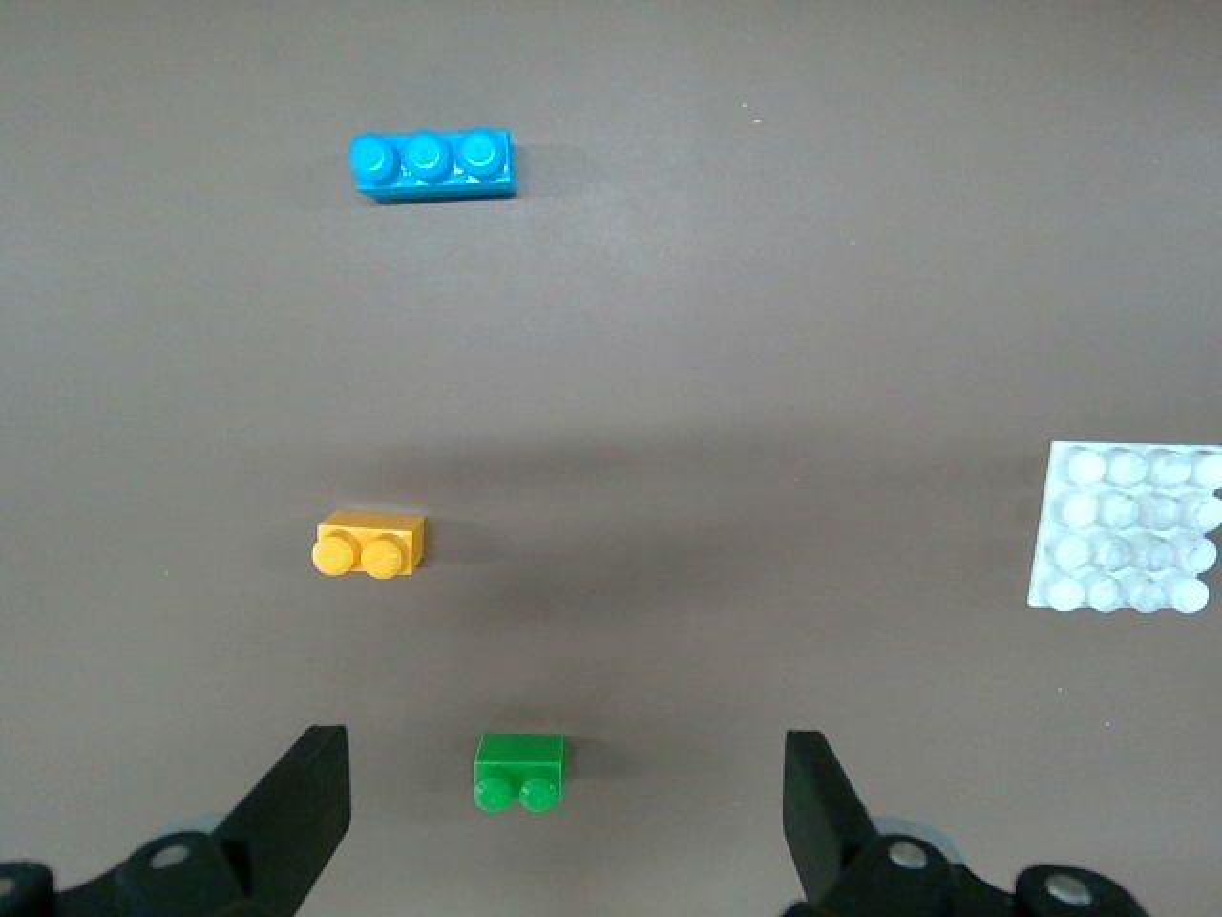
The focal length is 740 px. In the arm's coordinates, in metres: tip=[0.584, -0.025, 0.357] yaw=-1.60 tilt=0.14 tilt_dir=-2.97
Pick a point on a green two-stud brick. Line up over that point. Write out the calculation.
Green two-stud brick: at (520, 768)
Going straight down, the gripper lands at: (587, 439)
Error right in the picture: about -0.053 m
Error up in the picture: about -0.231 m
Picture right, in the arm's axes = (cos(yaw), sin(yaw)) = (cos(-1.60), sin(-1.60)) = (-0.029, -1.000)
Picture up, in the arm's axes = (-sin(yaw), cos(yaw)) = (1.000, -0.029)
Move = error right * picture right + error up * picture up = -0.053 * (-0.029, -1.000) + (-0.231) * (1.000, -0.029) = (-0.229, 0.060) m
Goal = tip + move = (0.584, -0.025) + (-0.229, 0.060) = (0.355, 0.035) m
Distance to move = sqrt((-0.229)^2 + 0.060^2) = 0.237 m
Already lined up (within 0.02 m)? 0.237 >= 0.02, so no
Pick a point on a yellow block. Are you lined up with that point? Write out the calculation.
Yellow block: at (379, 545)
Going straight down, the gripper lands at: (587, 439)
Error right in the picture: about -0.135 m
Error up in the picture: about -0.056 m
Picture right, in the arm's axes = (cos(yaw), sin(yaw)) = (cos(-1.60), sin(-1.60)) = (-0.029, -1.000)
Picture up, in the arm's axes = (-sin(yaw), cos(yaw)) = (1.000, -0.029)
Move = error right * picture right + error up * picture up = -0.135 * (-0.029, -1.000) + (-0.056) * (1.000, -0.029) = (-0.052, 0.137) m
Goal = tip + move = (0.584, -0.025) + (-0.052, 0.137) = (0.532, 0.112) m
Distance to move = sqrt((-0.052)^2 + 0.137^2) = 0.147 m
Lined up (within 0.02 m)? 0.147 >= 0.02, so no
